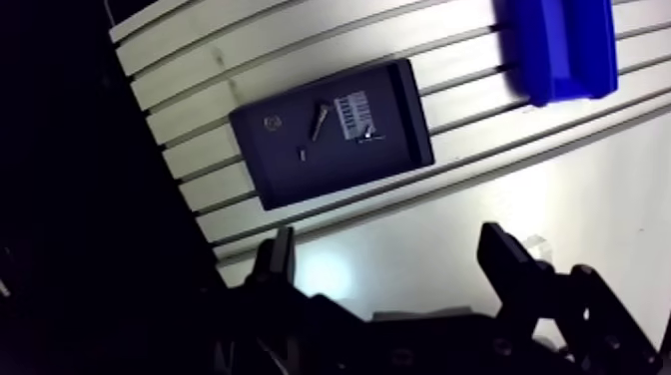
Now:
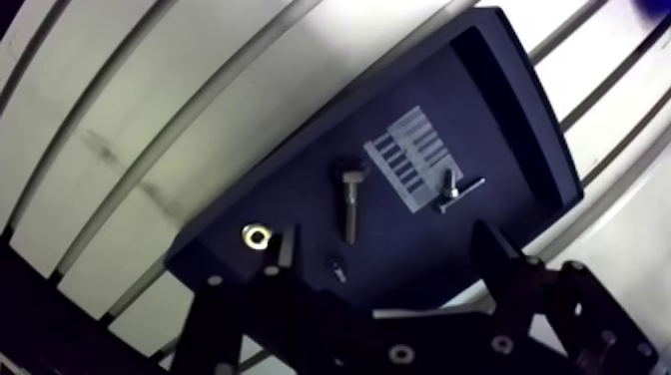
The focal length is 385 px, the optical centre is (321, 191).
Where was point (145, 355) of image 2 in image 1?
[174, 177]
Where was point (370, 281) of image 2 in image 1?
[315, 168]
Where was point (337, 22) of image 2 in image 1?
[343, 44]
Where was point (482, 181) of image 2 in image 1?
[384, 136]
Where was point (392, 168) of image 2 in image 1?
[343, 113]
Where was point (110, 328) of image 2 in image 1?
[164, 152]
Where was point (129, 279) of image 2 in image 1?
[195, 125]
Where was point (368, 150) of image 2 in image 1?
[335, 102]
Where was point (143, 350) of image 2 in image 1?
[175, 173]
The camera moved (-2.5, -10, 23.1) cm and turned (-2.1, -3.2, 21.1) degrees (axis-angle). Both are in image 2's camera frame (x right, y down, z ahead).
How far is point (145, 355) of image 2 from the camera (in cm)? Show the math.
Match in image 1: (174, 177)
Lens distortion: too large to triangulate
Estimated depth ≈ 26.1 cm
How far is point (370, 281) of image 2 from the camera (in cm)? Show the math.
Match in image 1: (315, 168)
Lens distortion: small
Corrected for the turn = (315, 168) rotated by (2.1, 3.2, -21.1) degrees = (326, 154)
Shift in y = 154 - 281 = -127 px
Pixels from centre = 154 - 191 = -37 px
Depth = (focal length × move down - pixels from centre × move ahead) / shift = (385 × (-10) - (-37) × 23.1) / (-127) = (-3850 - (-854.7)) / (-127) = -2995.3 / (-127) = 23.6 cm
